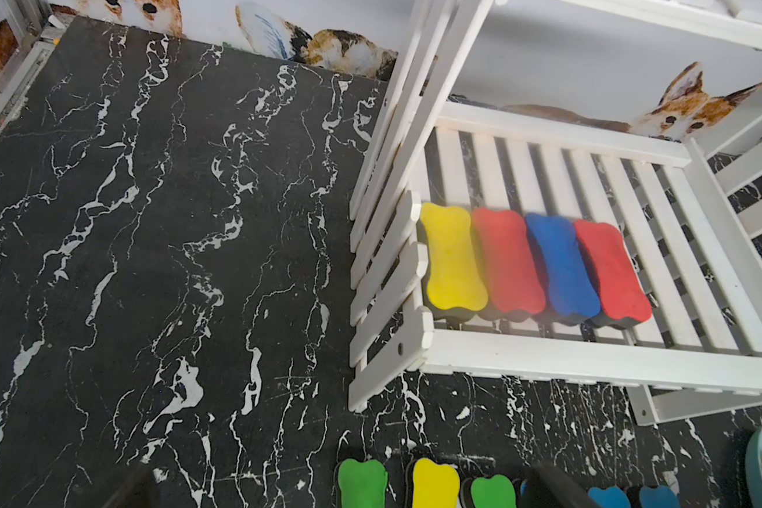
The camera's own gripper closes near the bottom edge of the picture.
Is the red eraser at pixel (628, 307) to your left, gripper-wise?

no

After a 4 inches push forward along its pointing axis, is the end effector still shy of the red eraser at pixel (628, 307)?

yes

